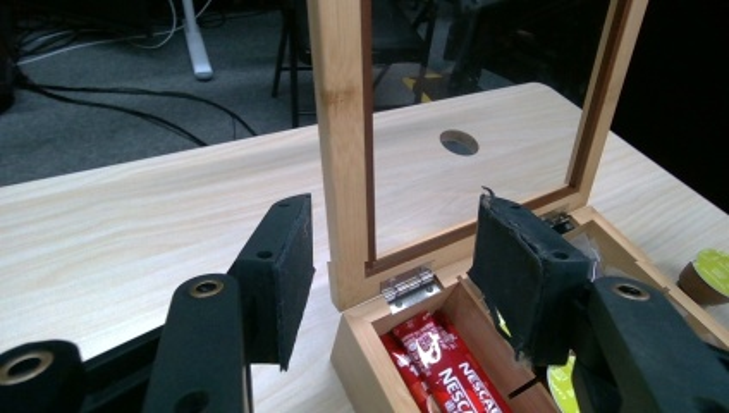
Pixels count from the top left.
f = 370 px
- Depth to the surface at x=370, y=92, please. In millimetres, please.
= 166
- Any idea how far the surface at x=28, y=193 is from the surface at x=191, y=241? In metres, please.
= 0.149
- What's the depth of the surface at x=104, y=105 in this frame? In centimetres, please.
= 132.0
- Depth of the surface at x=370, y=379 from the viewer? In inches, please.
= 8.0
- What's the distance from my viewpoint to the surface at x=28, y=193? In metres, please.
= 0.317
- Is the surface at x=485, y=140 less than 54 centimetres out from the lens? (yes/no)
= yes
